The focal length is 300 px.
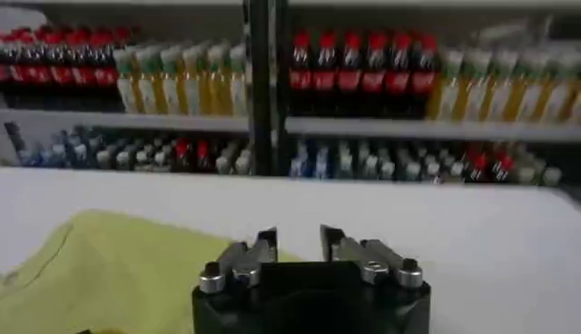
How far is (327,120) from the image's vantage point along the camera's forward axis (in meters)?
0.912

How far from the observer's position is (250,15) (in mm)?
733

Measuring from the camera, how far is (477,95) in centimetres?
86.5

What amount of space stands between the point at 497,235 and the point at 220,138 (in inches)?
38.35

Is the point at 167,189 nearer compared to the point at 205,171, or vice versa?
the point at 167,189

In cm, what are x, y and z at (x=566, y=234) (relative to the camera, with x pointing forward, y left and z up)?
(35.2, -32.2, -7.3)

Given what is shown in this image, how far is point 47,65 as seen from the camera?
3.072 ft

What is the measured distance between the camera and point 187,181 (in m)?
0.453

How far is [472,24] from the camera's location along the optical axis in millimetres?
1072

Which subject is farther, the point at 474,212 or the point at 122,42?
the point at 122,42

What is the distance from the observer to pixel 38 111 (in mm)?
964

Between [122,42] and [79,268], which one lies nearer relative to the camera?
[79,268]

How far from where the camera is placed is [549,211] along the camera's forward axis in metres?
0.392

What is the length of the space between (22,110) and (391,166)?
1215mm

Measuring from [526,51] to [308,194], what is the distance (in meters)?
0.933

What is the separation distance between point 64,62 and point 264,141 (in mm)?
685

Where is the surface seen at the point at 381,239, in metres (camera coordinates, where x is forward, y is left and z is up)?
(0.341, -0.099, -0.075)

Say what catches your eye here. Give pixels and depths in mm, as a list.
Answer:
- green fabric [100, 271]: 278 mm
